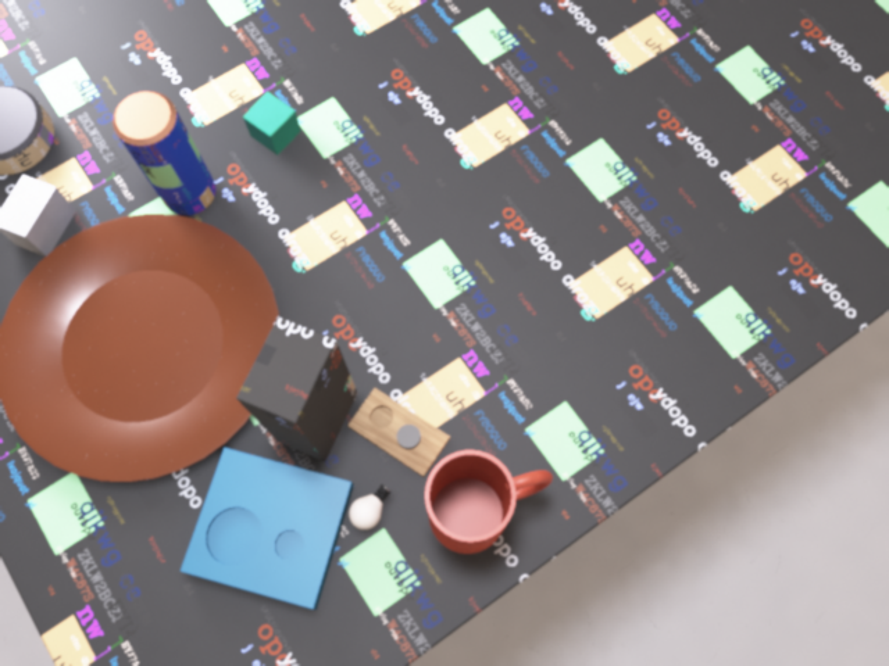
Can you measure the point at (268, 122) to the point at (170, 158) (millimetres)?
122 mm

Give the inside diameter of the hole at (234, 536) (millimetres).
48 mm

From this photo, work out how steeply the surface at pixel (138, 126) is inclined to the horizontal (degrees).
0°

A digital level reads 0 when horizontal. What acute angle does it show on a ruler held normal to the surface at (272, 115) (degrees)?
90°

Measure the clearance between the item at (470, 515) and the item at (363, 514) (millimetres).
33 mm

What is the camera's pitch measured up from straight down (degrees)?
19°

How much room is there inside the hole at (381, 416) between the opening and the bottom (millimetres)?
7 mm

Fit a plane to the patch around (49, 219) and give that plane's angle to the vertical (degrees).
0°

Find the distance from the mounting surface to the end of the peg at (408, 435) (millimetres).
8 mm

